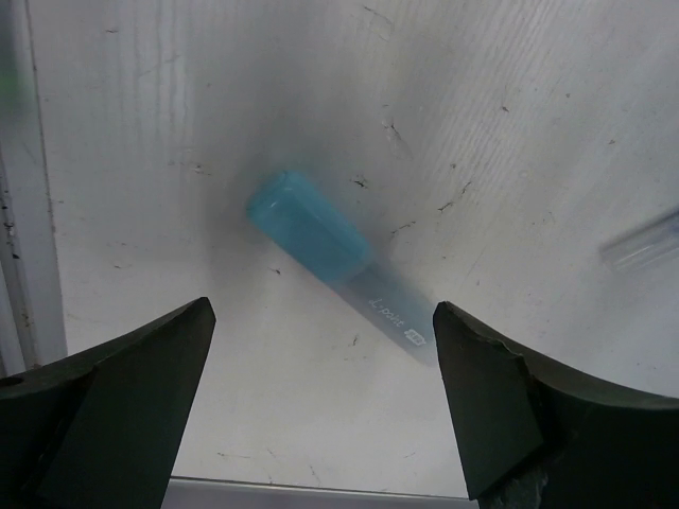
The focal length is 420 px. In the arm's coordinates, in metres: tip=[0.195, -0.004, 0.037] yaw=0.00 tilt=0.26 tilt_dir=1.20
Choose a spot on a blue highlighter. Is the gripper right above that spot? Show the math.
Blue highlighter: at (314, 235)
Spot straight below the gripper: (320, 286)
Gap right in the picture ≈ -0.001 m
Gap up in the picture ≈ 0.024 m
Picture right, in the arm's axes = (cos(yaw), sin(yaw)) = (cos(0.00), sin(0.00)) = (1.000, 0.000)
Picture up, in the arm's axes = (-sin(yaw), cos(yaw)) = (0.000, 1.000)
Move = gap right · picture right + gap up · picture up = -0.001 · (1.000, 0.000) + 0.024 · (0.000, 1.000) = (-0.001, 0.024) m
New position = tip + move = (0.195, -0.004) + (-0.001, 0.024) = (0.194, 0.020) m
Length of the move = √((-0.001)² + 0.024²) = 0.024 m
Lined up (within 0.02 m)? 0.024 ≥ 0.02, so no
